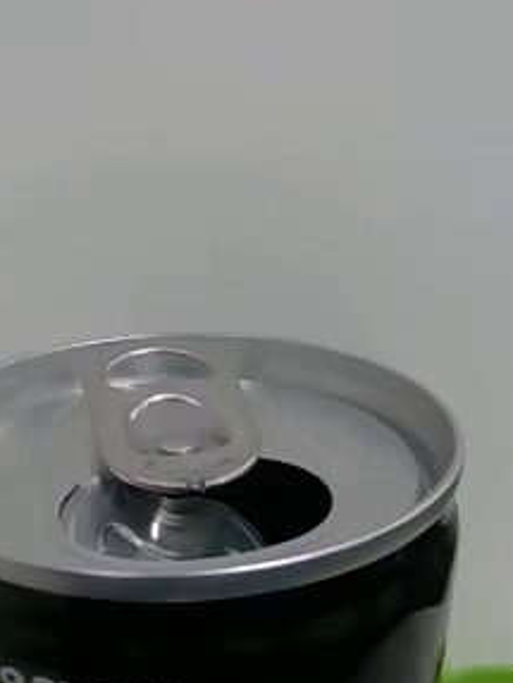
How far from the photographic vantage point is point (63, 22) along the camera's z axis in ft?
0.80

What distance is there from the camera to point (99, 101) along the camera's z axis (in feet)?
0.84

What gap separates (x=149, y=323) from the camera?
27.9cm

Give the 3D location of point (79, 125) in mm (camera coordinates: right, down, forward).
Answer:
(-47, -57, 252)

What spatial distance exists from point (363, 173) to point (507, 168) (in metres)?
0.08

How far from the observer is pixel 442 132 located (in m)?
0.35

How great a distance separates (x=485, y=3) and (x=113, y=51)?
0.16 metres

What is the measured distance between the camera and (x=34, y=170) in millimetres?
246

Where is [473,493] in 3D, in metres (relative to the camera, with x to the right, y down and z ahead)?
(0.095, 0.067, 0.411)

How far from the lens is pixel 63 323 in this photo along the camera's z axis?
0.26m

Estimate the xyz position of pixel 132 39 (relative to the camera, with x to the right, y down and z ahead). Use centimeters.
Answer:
(-3.4, -8.0, 25.9)

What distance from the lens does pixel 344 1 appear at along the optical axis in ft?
1.00

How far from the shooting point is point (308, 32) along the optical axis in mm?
298

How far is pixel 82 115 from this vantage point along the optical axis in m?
0.25
